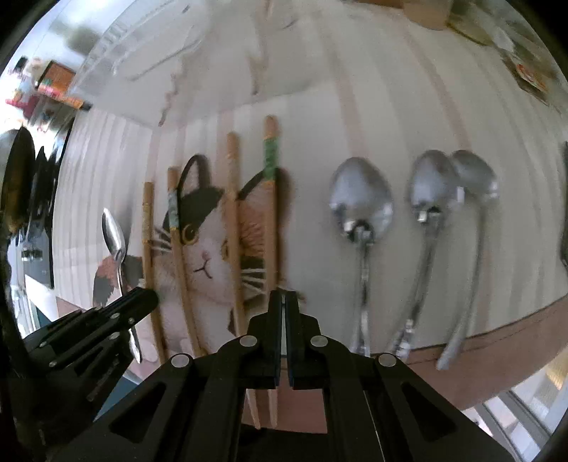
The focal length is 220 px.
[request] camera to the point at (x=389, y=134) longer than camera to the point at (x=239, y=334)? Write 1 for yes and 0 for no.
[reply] 0
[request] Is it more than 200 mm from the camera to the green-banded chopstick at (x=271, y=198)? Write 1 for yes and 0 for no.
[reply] 0
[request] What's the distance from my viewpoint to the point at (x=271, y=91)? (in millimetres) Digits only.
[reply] 143
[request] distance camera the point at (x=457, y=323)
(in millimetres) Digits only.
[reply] 105
